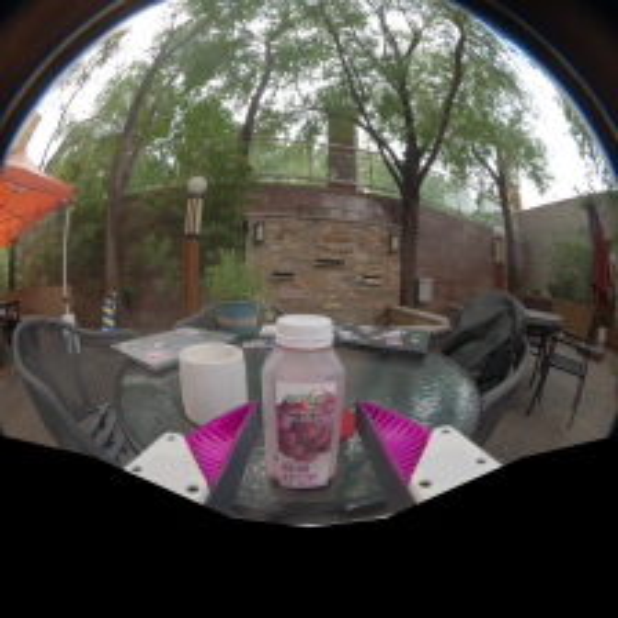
* **distance from camera to the point at <351, 211>:** 337.2 centimetres.
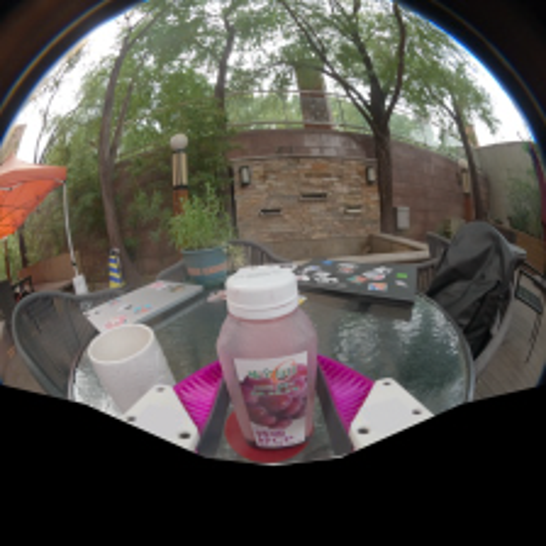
* **distance from camera to the point at <396, 379>:** 21.3 centimetres.
